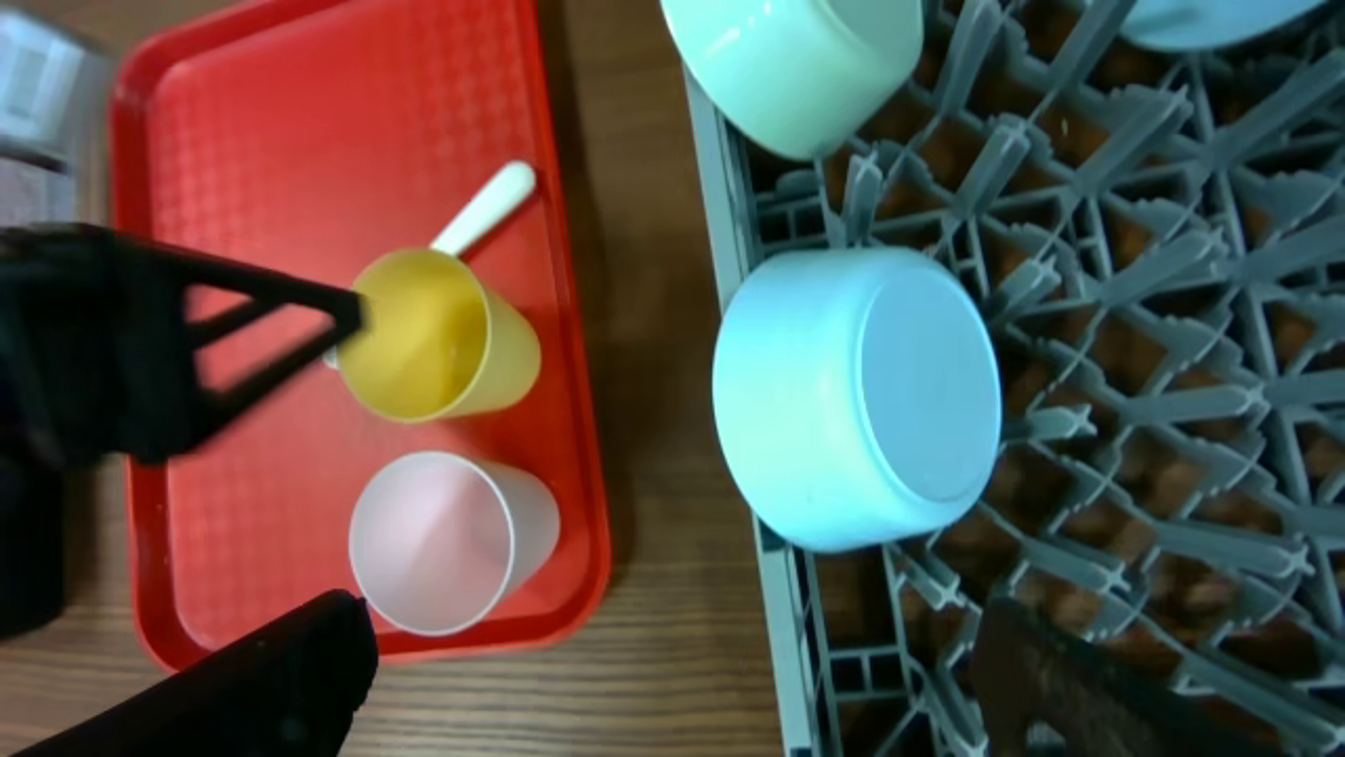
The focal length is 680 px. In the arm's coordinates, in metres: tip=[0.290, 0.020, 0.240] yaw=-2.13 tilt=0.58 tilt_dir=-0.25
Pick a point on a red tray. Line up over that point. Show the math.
Red tray: pixel (320, 116)
Going straight down, the gripper lands at: (747, 526)
Offset right in the image ≈ -0.272 m
Offset up in the image ≈ 0.232 m
Image right, in the arm's axes = (cos(yaw), sin(yaw)) = (cos(-2.13), sin(-2.13)) = (-0.531, -0.848)
Image up, in the arm's axes = (-sin(yaw), cos(yaw)) = (0.848, -0.531)
Move = offset right × image right + offset up × image up = -0.272 × (-0.531, -0.848) + 0.232 × (0.848, -0.531) = (0.341, 0.107) m
Goal = tip + move = (0.290, 0.020) + (0.341, 0.107) = (0.631, 0.127) m
Length of the move = √(0.341² + 0.107²) = 0.357 m
Lined up already (within 0.02 m)? 0.357 ≥ 0.02, so no
